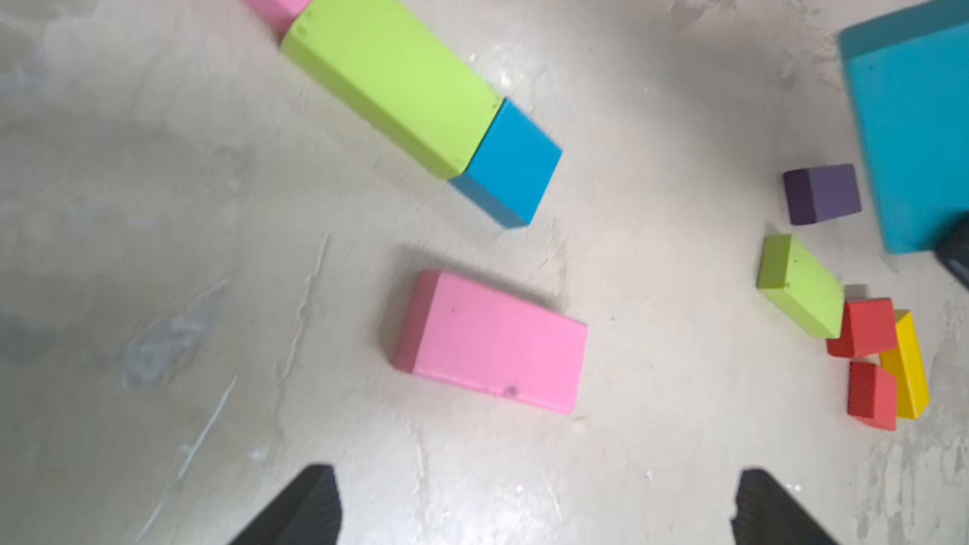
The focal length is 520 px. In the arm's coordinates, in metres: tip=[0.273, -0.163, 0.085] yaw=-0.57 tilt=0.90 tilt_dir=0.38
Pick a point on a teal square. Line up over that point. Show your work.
Teal square: pixel (517, 156)
Spot straight below the gripper: (405, 436)
Error right in the picture ≈ 0.027 m
Error up in the picture ≈ 0.078 m
Picture right, in the arm's axes = (cos(yaw), sin(yaw)) = (cos(-0.57), sin(-0.57)) = (0.842, -0.540)
Picture up, in the arm's axes = (-sin(yaw), cos(yaw)) = (0.540, 0.842)
Move = error right * picture right + error up * picture up = 0.027 * (0.842, -0.540) + 0.078 * (0.540, 0.842) = (0.065, 0.051) m
Target = tip + move = (0.273, -0.163) + (0.065, 0.051) = (0.338, -0.112) m
Distance to move = sqrt(0.065^2 + 0.051^2) = 0.083 m
Lined up already (within 0.02 m)? 0.083 >= 0.02, so no
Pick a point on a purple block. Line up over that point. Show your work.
Purple block: pixel (823, 195)
Spot straight below the gripper: (405, 436)
Error right in the picture ≈ 0.232 m
Error up in the picture ≈ 0.094 m
Picture right, in the arm's axes = (cos(yaw), sin(yaw)) = (cos(-0.57), sin(-0.57)) = (0.842, -0.540)
Picture up, in the arm's axes = (-sin(yaw), cos(yaw)) = (0.540, 0.842)
Move = error right * picture right + error up * picture up = 0.232 * (0.842, -0.540) + 0.094 * (0.540, 0.842) = (0.246, -0.046) m
Target = tip + move = (0.273, -0.163) + (0.246, -0.046) = (0.519, -0.209) m
Distance to move = sqrt(0.246^2 + (-0.046)^2) = 0.250 m
Lined up already (within 0.02 m)? 0.250 >= 0.02, so no
